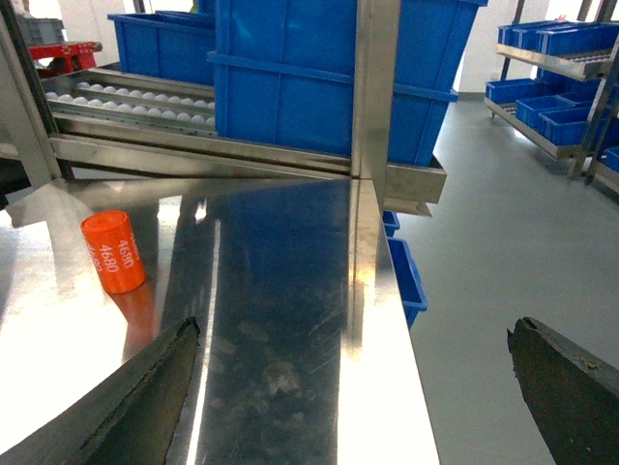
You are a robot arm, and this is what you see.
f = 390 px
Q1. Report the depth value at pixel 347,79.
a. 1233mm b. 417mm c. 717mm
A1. c

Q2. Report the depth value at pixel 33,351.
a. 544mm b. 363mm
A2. b

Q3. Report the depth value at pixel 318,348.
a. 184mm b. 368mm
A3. b

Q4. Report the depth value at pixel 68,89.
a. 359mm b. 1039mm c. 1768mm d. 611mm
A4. b

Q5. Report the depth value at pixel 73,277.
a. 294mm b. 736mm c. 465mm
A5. c

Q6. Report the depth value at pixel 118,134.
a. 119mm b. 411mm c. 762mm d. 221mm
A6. c

